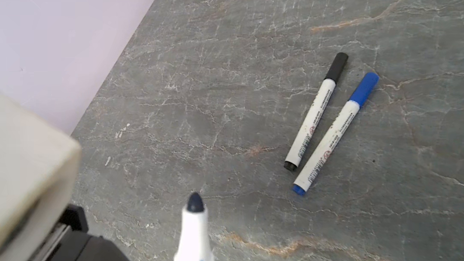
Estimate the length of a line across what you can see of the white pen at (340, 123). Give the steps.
True size ~ 13.8 cm
Endpoints: (296, 192), (374, 73)
Apparent size = sqrt((374 - 296)**2 + (192 - 73)**2) = 142 px
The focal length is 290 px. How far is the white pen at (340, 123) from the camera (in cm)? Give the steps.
Depth = focal length * true size / apparent size = 290 * 13.8 / 142 = 28.2 cm
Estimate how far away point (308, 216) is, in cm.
28.4
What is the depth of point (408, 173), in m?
0.252
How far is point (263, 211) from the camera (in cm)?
31.1
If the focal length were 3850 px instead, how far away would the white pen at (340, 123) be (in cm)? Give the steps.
Depth = focal length * true size / apparent size = 3850 * 13.8 / 142 = 374.2 cm
